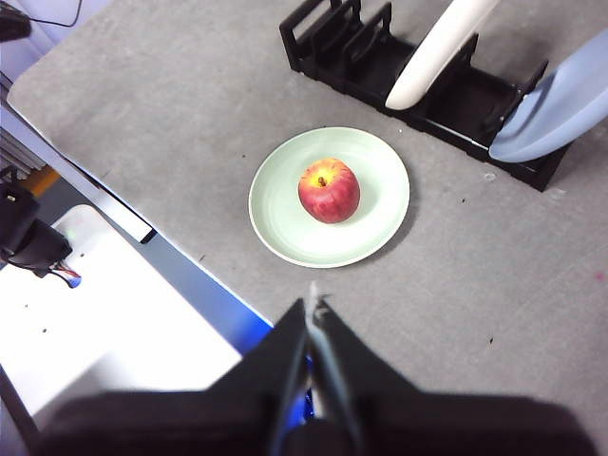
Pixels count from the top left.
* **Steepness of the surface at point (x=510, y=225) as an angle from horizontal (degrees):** 0
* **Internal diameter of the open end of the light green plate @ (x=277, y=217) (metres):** 0.188
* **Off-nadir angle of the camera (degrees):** 28
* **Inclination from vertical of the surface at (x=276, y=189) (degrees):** 74
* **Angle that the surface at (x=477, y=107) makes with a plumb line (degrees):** 89
